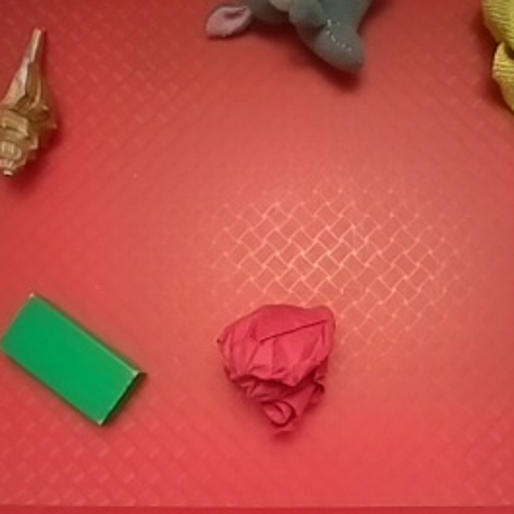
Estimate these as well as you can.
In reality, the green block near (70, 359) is 3.2 cm wide.
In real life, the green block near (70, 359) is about 6.3 cm long.
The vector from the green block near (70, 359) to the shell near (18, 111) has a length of 11.5 cm.
